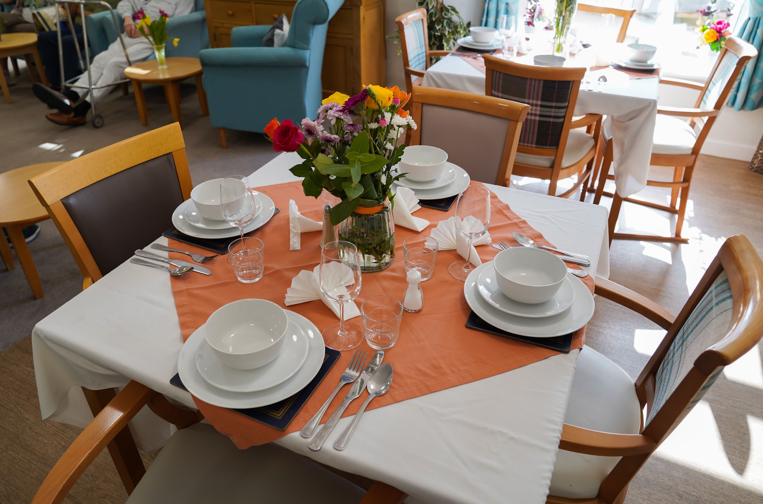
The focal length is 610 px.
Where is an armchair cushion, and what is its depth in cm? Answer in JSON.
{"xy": [594, 412], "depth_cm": 138.5}
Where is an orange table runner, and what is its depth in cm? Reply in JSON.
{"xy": [419, 334], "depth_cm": 121.7}
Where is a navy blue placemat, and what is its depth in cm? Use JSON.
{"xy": [285, 405], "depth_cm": 107.5}
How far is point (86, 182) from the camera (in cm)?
151.6
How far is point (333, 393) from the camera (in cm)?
109.3
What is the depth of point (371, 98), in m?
1.234
